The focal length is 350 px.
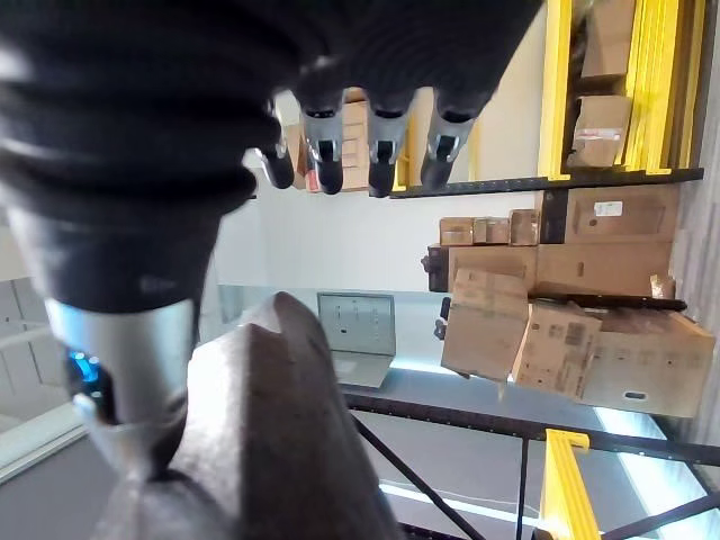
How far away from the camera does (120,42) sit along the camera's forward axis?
70 mm

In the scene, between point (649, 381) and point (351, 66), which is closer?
point (351, 66)

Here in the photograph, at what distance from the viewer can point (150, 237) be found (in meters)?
0.092

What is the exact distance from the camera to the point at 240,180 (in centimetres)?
10.2

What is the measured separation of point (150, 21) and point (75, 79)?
19mm

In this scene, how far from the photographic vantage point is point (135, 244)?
0.092 meters

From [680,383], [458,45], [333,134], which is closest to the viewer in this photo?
[458,45]

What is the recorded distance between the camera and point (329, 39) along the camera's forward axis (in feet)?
0.305

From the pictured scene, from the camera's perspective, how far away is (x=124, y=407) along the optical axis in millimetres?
113

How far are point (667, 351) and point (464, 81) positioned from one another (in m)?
1.586

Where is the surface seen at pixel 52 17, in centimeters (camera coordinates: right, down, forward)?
(-5.6, -5.2, 6.7)

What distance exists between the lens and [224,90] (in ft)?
0.271

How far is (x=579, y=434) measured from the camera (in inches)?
32.19

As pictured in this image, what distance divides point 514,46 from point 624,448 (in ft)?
3.310

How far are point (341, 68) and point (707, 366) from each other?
167.2 centimetres

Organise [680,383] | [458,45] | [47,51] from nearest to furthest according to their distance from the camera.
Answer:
1. [47,51]
2. [458,45]
3. [680,383]

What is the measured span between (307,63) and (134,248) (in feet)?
0.220

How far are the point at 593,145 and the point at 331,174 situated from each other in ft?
5.367

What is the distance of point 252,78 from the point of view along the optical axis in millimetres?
85

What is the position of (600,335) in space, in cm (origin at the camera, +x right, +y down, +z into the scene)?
(93.5, 18.1, 129.0)

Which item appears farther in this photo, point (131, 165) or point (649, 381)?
point (649, 381)

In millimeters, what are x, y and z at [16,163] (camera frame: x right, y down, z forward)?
(-75, -28, 81)

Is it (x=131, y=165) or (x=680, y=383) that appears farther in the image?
(x=680, y=383)
